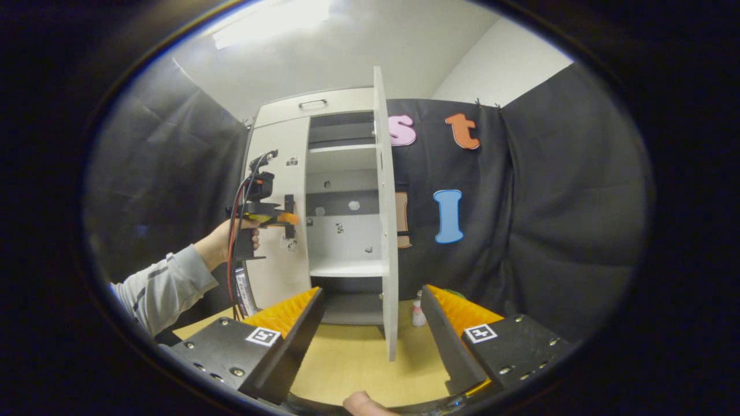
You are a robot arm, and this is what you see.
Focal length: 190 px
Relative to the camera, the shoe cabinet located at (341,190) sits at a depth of 85.2 cm.
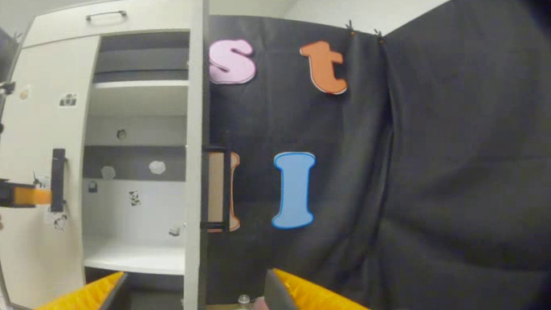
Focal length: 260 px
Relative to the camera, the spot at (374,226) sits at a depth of 97.6 cm.
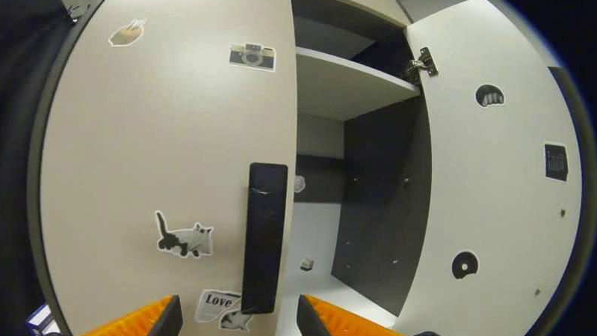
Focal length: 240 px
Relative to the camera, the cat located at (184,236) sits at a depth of 17.6 cm.
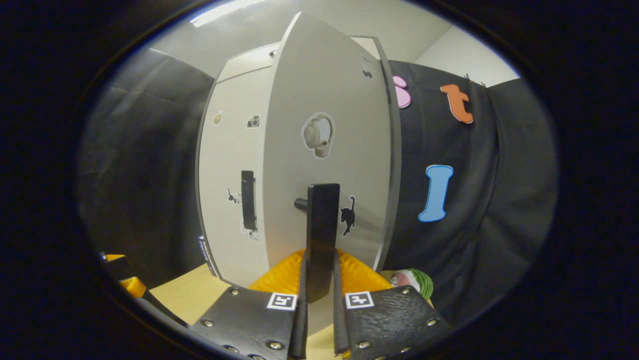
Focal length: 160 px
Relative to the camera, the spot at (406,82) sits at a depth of 56.4 cm.
